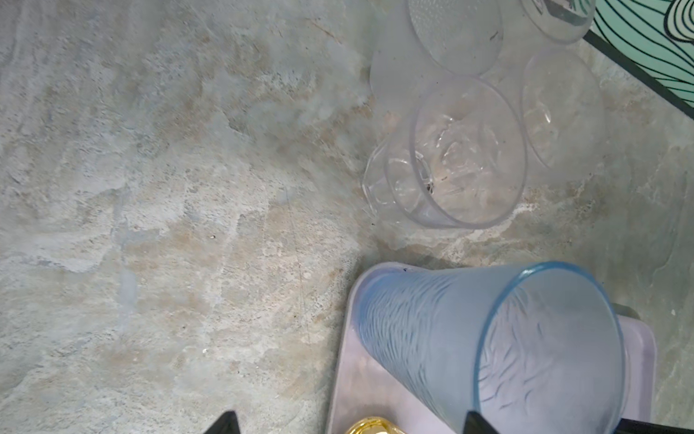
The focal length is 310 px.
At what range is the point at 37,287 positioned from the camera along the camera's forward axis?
179 mm

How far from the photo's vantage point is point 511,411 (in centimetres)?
15.1

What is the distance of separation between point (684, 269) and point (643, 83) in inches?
9.09

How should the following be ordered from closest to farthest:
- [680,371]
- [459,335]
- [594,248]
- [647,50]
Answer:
[459,335] < [594,248] < [680,371] < [647,50]

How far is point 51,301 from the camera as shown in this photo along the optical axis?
0.180m

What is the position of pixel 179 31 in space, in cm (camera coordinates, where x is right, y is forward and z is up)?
(-11.2, 22.4, 11.5)

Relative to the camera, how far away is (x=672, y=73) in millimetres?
438

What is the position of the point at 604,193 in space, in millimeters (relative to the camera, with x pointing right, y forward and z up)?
(297, 359, 25)

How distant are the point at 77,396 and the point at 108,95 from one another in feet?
0.563

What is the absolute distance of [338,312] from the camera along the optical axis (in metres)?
0.237

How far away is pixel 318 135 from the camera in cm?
24.8

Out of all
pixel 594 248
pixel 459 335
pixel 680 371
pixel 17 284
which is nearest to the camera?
pixel 459 335

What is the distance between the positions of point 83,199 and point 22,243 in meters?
0.037

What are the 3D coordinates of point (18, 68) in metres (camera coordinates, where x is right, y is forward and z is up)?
(-0.189, 0.191, 0.079)

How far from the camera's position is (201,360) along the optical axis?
20.1cm

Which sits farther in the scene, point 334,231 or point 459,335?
point 334,231

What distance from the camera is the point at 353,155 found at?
10.10 inches

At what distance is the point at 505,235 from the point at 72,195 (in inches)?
13.36

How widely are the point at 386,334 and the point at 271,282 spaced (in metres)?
0.092

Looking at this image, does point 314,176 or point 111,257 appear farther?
point 314,176

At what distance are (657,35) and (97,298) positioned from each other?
0.626 metres

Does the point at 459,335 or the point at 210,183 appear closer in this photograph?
the point at 459,335

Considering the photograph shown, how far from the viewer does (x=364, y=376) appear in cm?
23.4
